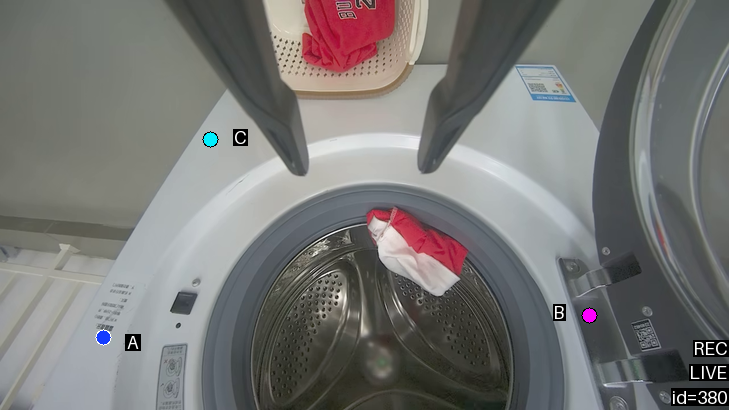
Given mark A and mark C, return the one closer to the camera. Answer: The closer one is mark A.
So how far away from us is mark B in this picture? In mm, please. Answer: It's roughly 246 millimeters from the lens.
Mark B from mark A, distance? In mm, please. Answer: It comes to 450 millimeters.
